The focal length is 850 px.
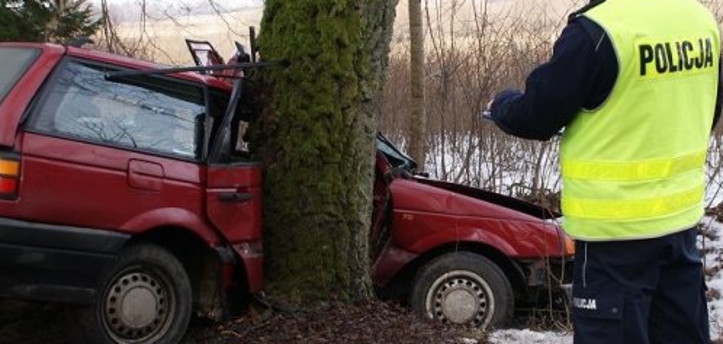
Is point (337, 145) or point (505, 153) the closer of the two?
point (337, 145)

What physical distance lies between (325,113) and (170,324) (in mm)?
1509

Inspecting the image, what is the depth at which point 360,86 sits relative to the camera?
5163 millimetres

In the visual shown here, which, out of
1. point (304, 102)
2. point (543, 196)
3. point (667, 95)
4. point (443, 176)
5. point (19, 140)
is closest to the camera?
point (667, 95)

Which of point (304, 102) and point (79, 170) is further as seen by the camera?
point (304, 102)

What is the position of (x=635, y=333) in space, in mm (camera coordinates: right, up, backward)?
(834, -492, -2553)

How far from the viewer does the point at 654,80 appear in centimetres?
251

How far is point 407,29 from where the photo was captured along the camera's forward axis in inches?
445

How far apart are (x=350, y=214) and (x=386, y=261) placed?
1.03m

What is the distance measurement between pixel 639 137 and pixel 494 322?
3.68 metres

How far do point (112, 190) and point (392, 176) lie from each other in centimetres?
242

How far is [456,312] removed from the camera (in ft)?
19.8

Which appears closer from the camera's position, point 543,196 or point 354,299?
point 354,299

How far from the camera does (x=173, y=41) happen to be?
11.8 metres

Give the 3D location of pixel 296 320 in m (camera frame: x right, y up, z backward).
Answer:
(-0.37, -0.86, -4.94)

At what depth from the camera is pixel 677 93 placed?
2563mm

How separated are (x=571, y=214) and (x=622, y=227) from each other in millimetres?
173

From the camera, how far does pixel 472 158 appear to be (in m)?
10.8

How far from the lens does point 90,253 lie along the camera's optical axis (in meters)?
4.14

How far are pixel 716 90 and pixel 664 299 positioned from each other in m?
0.72

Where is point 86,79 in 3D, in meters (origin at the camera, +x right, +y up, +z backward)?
(-1.41, 0.48, -4.44)

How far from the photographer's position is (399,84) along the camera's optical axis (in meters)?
13.4

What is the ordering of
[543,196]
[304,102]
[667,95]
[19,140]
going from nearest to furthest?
[667,95], [19,140], [304,102], [543,196]
